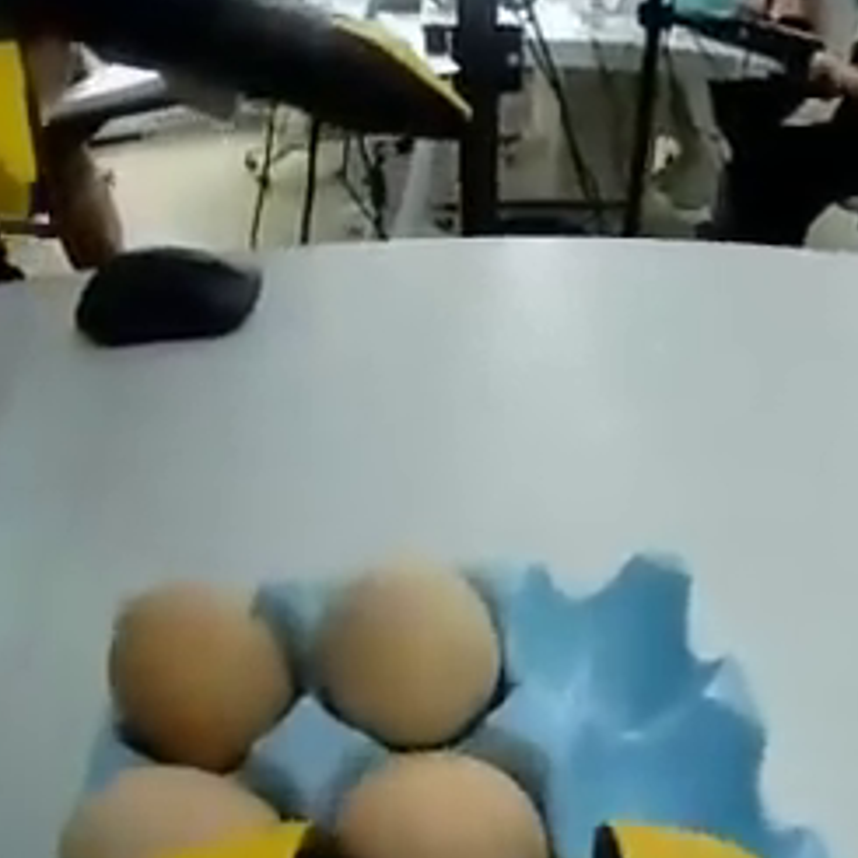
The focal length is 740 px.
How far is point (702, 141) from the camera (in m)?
1.848
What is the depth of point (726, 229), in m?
1.908
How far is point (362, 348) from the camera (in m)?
0.332
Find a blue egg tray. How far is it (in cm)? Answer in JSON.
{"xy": [600, 723], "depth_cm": 15.7}
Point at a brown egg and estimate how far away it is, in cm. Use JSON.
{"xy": [404, 646], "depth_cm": 14.7}
